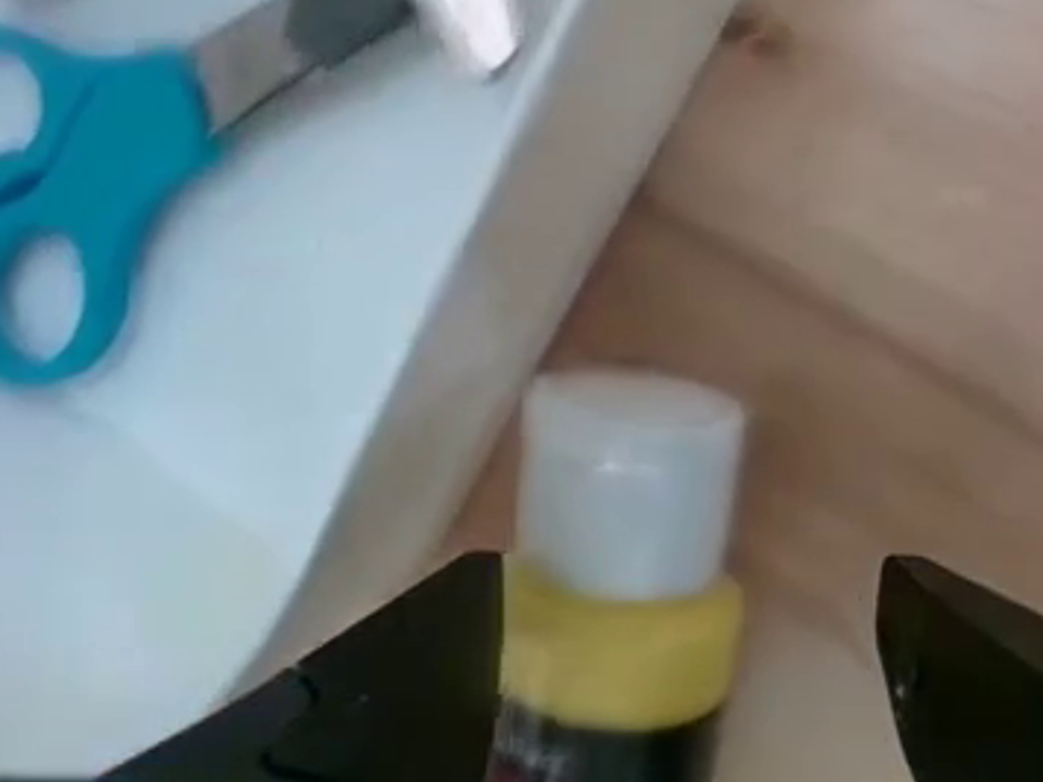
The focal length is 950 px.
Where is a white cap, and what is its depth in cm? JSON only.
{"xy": [634, 434], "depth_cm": 10.6}
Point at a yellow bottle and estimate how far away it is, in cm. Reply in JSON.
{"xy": [619, 590], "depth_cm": 11.0}
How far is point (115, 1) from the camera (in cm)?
13.9
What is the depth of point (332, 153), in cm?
13.5
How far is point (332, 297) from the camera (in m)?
0.14
